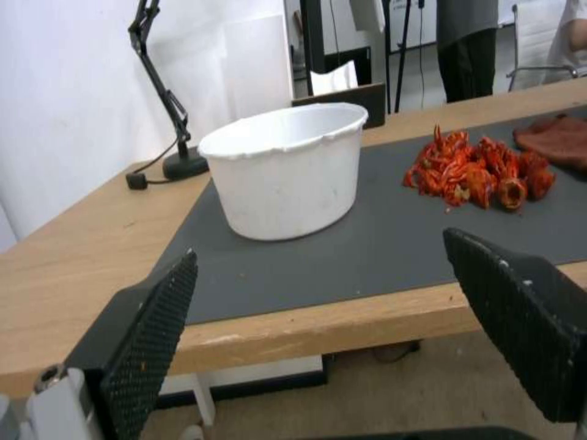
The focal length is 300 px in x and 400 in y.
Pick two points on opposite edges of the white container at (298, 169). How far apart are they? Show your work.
Real span ≈ 18.1 cm
Opposite edges: (217, 190), (359, 155)
Span in the image = √((359 − 217)² + (190 − 155)²) = 146 px
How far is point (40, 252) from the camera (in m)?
0.487
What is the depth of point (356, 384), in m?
1.123
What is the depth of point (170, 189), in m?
0.647
